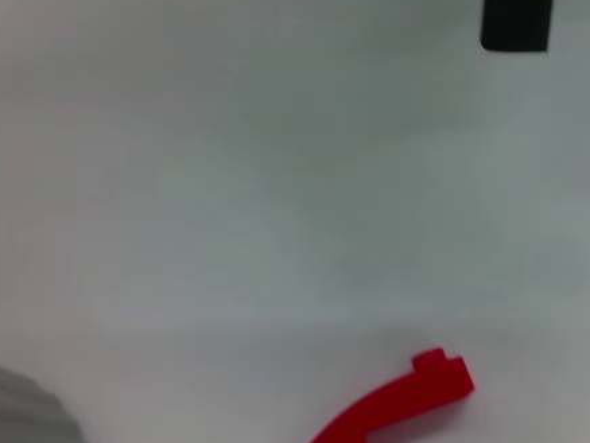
**Measure the straight-line distance from the red block at 381,422 to the surface at 27,152. I need it in millimetres. Tell me briefly.**
Best guess: 132 millimeters.

**Find the distance between the surface at 311,274 and the camera. I need it in millimetres. Tell me briefly.**
The camera is 232 millimeters from the surface at 311,274.

**What's the range from the camera to the red block at 381,422, in millimetres? Tell me briefly.**
208 millimeters, roughly.

**What's the camera's distance to the surface at 449,113, in millimetres? Tell me briefly.**
240 millimeters from the camera.

**distance from camera to the surface at 245,318, in millimetres? Tell me briefly.**
Its depth is about 231 millimeters.

**Estimate depth: the surface at 27,152. I need it in millimetres. Tell me briefly.**
It's 251 millimeters away.

